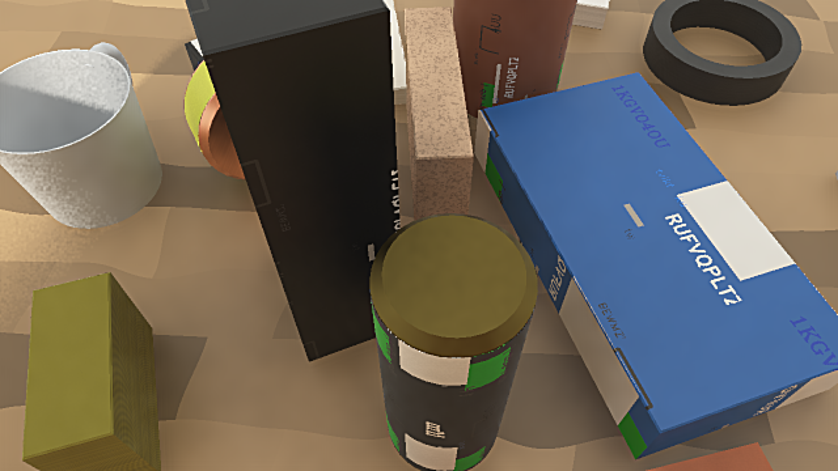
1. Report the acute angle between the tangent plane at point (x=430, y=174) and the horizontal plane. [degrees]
90
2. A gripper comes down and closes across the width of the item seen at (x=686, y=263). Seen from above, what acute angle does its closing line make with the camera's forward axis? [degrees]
72
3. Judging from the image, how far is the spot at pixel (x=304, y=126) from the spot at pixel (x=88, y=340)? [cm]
14.8
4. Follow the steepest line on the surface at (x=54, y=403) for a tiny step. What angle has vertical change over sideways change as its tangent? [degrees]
0
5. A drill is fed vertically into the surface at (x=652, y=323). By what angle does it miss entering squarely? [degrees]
0
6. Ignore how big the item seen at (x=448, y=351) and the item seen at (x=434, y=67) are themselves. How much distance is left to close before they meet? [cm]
6.8
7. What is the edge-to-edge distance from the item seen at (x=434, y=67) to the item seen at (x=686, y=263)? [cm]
1.5
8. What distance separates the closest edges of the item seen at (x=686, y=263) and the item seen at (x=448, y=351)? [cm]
5.2
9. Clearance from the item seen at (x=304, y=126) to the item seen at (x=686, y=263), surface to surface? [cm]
8.1
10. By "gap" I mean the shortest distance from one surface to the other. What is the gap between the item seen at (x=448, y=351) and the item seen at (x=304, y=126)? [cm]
2.7
